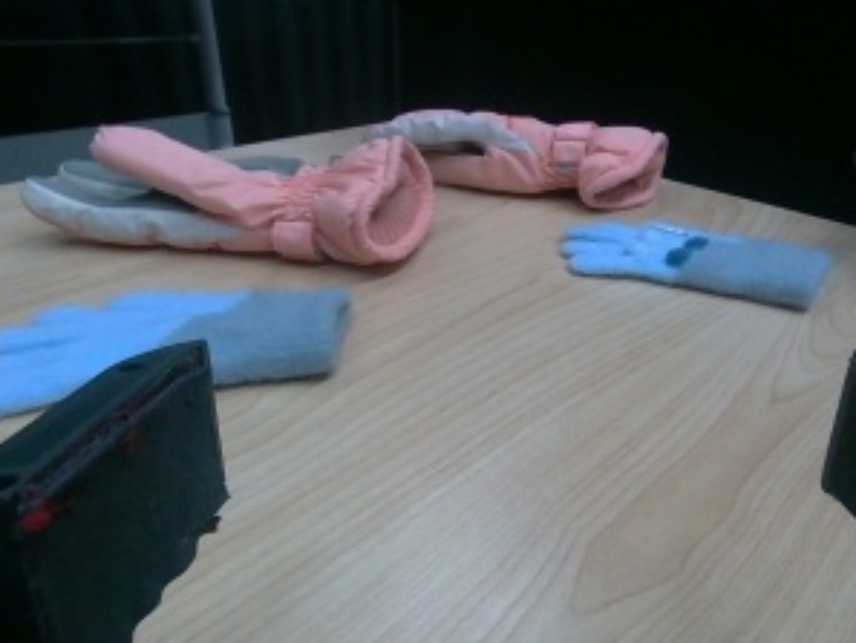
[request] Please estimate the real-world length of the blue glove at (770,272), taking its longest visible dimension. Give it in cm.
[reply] about 13.4 cm
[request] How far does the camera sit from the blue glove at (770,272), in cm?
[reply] about 30.5 cm
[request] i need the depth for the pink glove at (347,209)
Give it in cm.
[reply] about 29.1 cm
